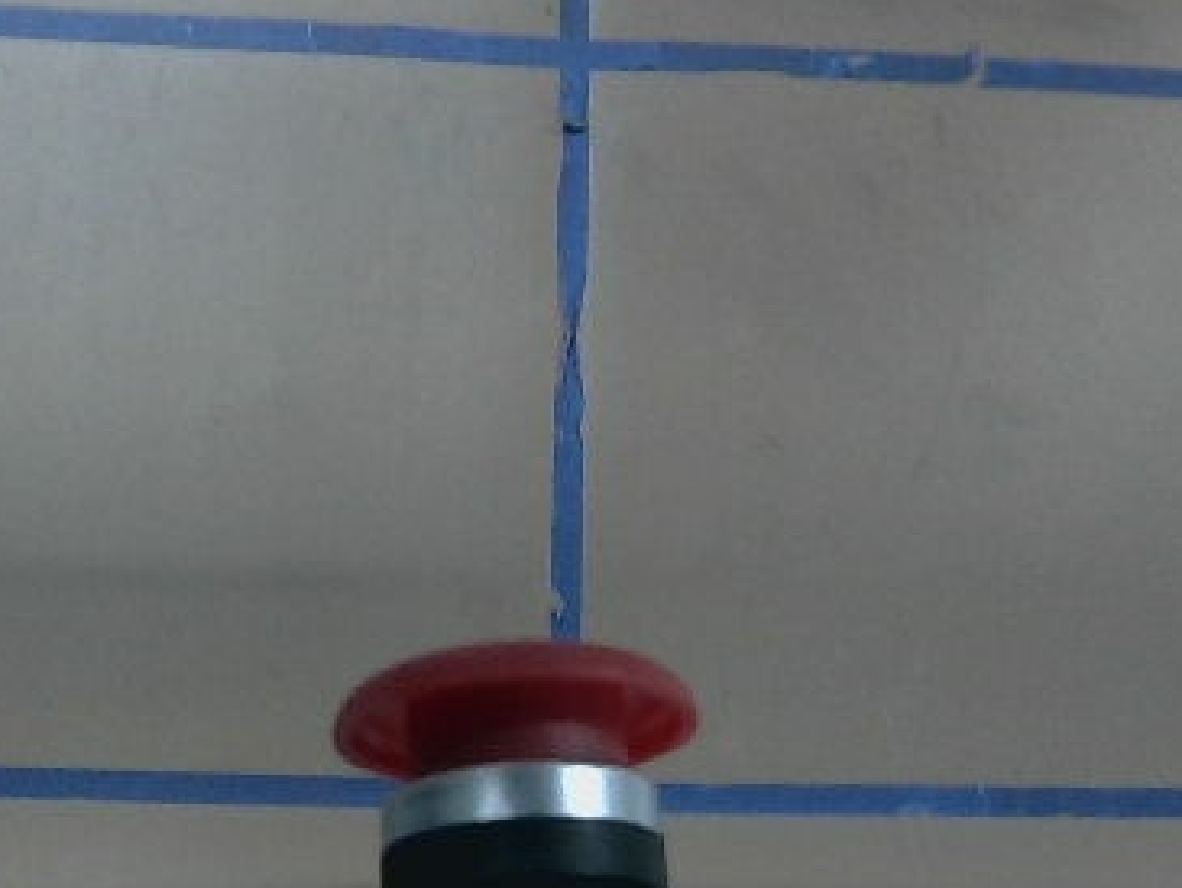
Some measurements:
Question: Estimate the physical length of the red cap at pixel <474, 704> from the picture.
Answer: Roughly 4.2 cm.

